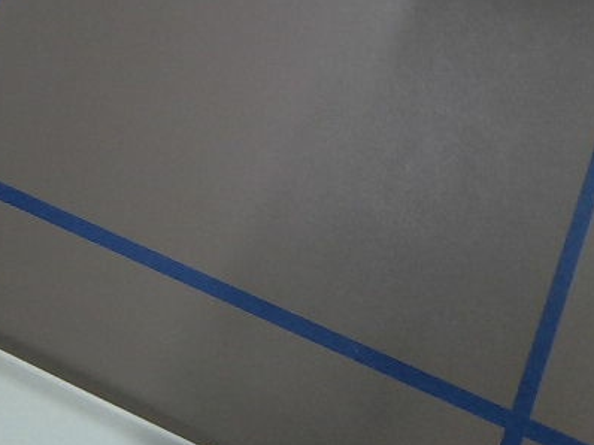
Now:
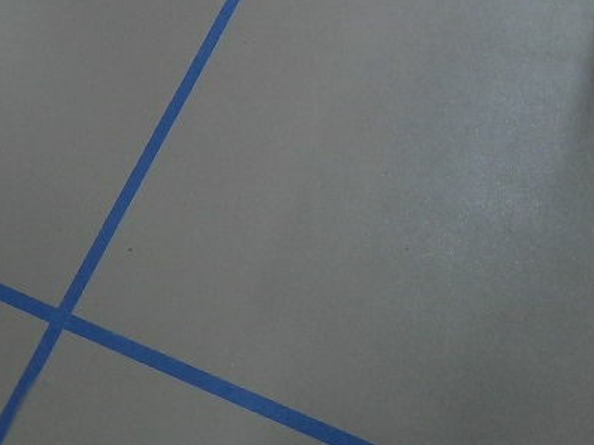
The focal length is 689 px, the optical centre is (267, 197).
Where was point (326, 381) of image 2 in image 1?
[154, 210]
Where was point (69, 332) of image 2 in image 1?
out of view
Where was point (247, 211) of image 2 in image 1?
[93, 49]
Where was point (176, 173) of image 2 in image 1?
[25, 9]
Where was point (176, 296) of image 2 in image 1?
[14, 126]
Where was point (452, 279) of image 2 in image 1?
[285, 122]
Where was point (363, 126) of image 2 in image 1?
out of view
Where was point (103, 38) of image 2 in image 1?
out of view
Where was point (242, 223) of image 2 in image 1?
[87, 60]
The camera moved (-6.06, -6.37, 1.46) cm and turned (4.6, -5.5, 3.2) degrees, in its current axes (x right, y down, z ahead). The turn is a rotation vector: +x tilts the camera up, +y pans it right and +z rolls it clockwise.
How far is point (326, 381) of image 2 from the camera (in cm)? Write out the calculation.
Same point in image 1: (154, 210)
Lens distortion: small
Without the rotation = (154, 210) rotated by (-4.6, 5.5, -3.2) degrees = (223, 270)
Parallax in y = 270 - 381 = -111 px
Pixels from centre = 270 - 197 = 73 px
Depth = (focal length · move down - pixels from centre · move ahead) / parallax = (689 · (-6.37) - 73 · 1.46) / (-111) = (-4388.93 - 106.58) / (-111) = -4495.51 / (-111) = 40.5 cm
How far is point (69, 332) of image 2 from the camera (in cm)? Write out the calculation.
Same point in image 1: out of view, so can't triangulate
Depth ≈ 43.1 cm
